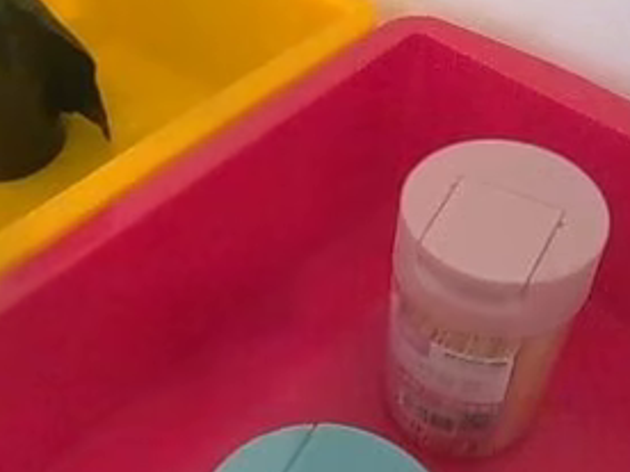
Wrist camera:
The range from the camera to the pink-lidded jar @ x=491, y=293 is 20.3 centimetres.
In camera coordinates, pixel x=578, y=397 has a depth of 26.9 centimetres.
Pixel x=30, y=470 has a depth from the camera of 24.4 centimetres.
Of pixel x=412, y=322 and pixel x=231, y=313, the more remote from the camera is pixel x=231, y=313.
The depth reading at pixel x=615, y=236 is 27.6 centimetres.
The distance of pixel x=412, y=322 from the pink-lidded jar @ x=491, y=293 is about 2.8 centimetres.
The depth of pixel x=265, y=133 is 25.4 centimetres.
